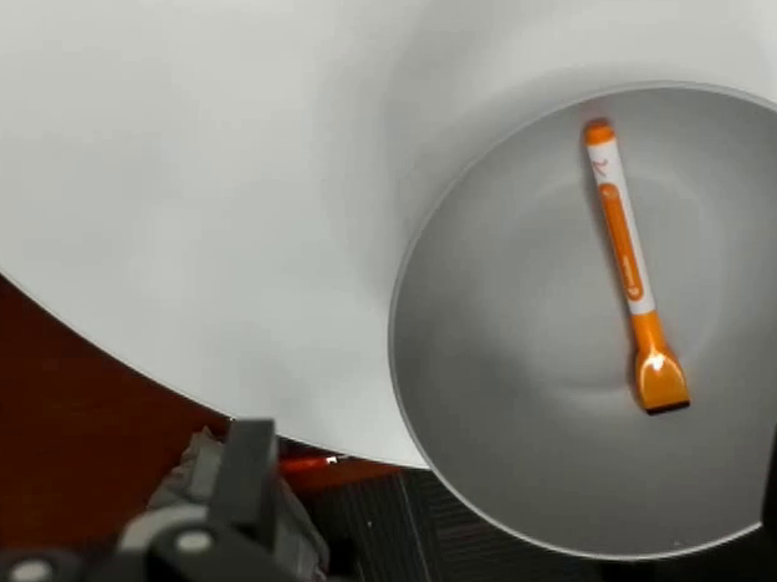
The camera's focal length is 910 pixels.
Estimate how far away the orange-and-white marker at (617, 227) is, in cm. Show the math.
True size ≈ 11.3 cm
Edges: (589, 122), (666, 411)
Apparent size = √((666 − 589)² + (411 − 122)²) = 299 px
Distance from the camera = focal length × true size ÷ apparent size = 910 × 11.3 ÷ 299 = 34.4 cm
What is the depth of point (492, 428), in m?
0.34
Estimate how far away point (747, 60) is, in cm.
33.7
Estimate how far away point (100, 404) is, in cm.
122.8
